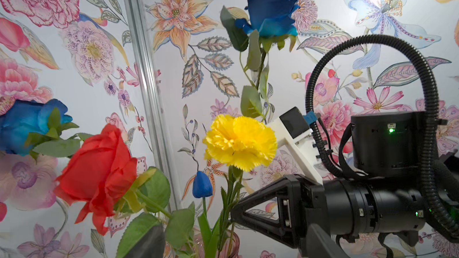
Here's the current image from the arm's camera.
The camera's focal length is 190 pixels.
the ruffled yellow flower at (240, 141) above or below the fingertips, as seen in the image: above
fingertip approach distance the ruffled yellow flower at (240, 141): 9.4 cm
